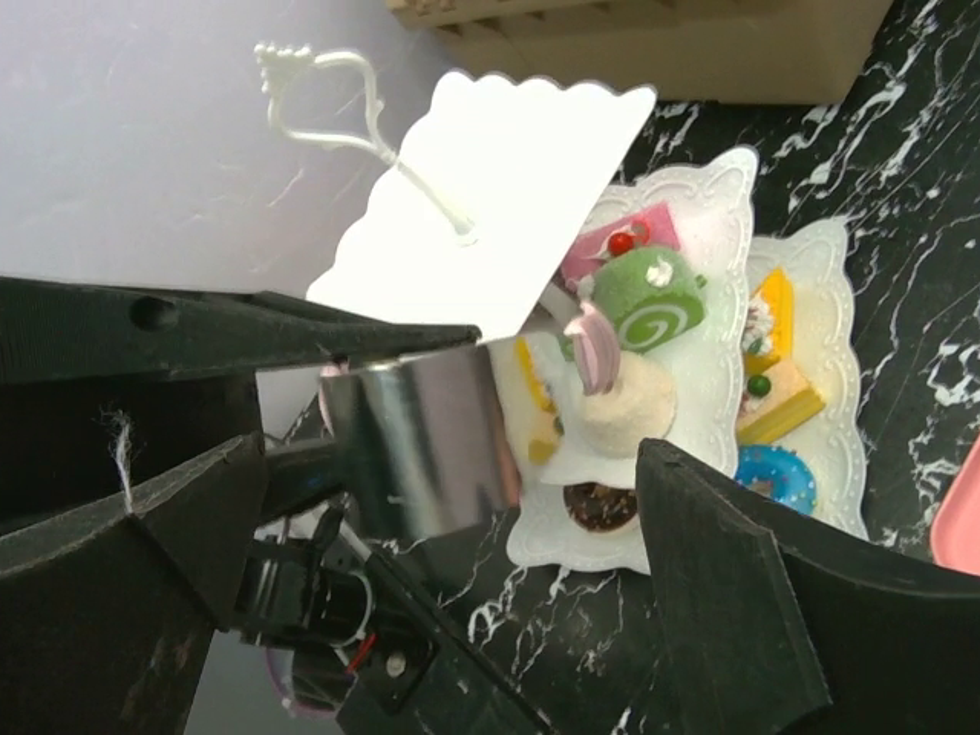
> For the blue doughnut to switch to the other side of the gripper, must it move right or left in the camera's view?
left
> Turning the photo 90 degrees so its right edge becomes the bottom, would the blue doughnut be below or above the gripper?
below
